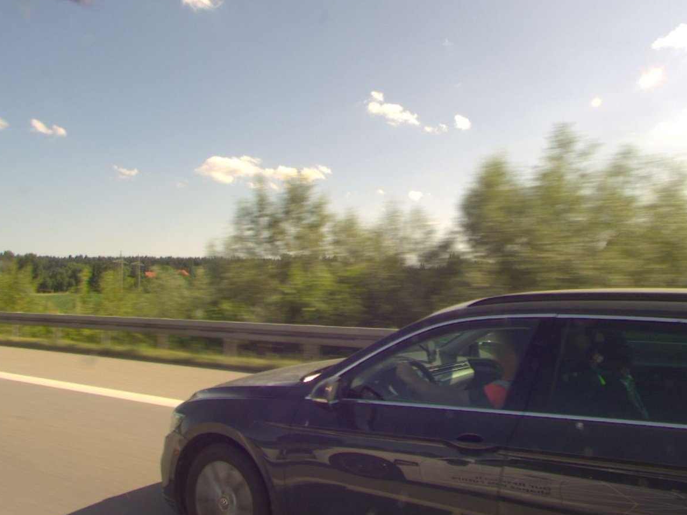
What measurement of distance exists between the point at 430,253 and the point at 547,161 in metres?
4.22

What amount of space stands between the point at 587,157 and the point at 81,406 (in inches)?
502

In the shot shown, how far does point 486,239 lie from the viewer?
13198 millimetres

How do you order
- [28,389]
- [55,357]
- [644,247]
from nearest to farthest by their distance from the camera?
[28,389] → [644,247] → [55,357]

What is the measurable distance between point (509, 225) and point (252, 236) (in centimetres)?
797

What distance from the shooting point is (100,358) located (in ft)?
37.0

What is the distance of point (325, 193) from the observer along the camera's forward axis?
18123mm

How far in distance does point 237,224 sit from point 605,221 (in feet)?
33.1

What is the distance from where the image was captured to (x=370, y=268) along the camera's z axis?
54.4ft

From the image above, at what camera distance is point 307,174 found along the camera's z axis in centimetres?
1784

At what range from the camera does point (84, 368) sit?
10.0 meters

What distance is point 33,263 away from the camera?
23876 millimetres

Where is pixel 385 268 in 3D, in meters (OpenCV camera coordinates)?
(1.18, 0.29, 15.61)

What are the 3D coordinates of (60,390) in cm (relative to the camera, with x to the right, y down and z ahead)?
(-392, 178, 815)

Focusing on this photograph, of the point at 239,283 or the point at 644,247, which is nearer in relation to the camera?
the point at 644,247

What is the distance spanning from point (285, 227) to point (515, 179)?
7102mm

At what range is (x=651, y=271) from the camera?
437 inches

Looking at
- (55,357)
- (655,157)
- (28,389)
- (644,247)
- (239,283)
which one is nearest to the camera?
(28,389)

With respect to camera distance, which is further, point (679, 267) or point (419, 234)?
point (419, 234)

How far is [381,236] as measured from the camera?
51.6 ft

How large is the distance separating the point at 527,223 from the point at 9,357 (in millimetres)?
11029

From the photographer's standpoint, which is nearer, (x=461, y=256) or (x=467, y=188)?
(x=467, y=188)

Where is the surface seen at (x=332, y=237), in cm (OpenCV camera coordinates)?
(-33, -61, 1821)
